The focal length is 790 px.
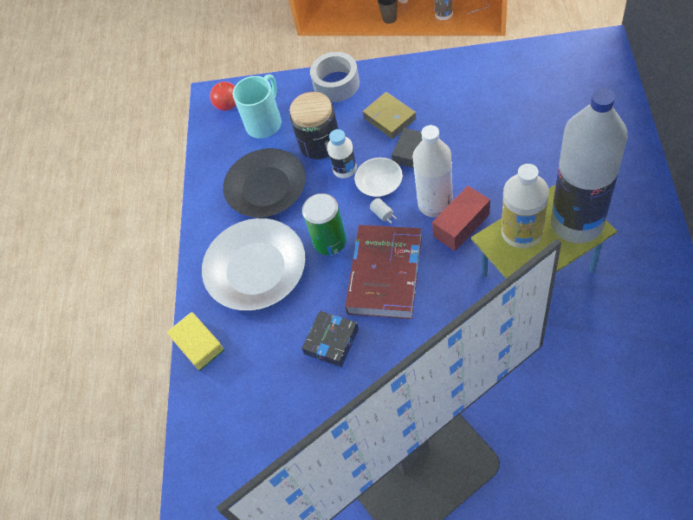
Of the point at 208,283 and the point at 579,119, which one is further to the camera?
the point at 208,283

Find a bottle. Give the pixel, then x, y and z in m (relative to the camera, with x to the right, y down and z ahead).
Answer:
(341, 154), at (-0.009, -0.206, 1.546)

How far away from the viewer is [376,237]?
149.1cm

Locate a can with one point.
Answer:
[324,224]

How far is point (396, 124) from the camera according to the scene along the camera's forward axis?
1.631 m

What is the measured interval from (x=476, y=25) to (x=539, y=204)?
177.2 centimetres

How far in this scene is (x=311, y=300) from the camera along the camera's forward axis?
1.479 metres

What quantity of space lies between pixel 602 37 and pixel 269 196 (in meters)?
0.796

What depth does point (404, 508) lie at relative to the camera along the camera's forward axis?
1256 mm

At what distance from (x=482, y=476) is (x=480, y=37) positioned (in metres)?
1.931

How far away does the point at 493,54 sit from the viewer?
172.2 centimetres

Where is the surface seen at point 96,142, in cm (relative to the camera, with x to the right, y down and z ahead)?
(-88.9, -41.8, 280.8)

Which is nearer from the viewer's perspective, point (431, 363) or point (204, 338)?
point (431, 363)

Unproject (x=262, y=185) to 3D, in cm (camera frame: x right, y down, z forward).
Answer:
(-17.2, -15.2, 162.4)

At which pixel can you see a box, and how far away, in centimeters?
[389, 115], 164.5 centimeters

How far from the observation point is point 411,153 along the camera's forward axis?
1.583 meters

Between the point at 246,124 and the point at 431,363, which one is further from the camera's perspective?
the point at 246,124

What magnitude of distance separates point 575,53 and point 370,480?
1.044 m

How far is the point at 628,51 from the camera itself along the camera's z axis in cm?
167.3

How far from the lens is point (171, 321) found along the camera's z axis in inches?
94.48
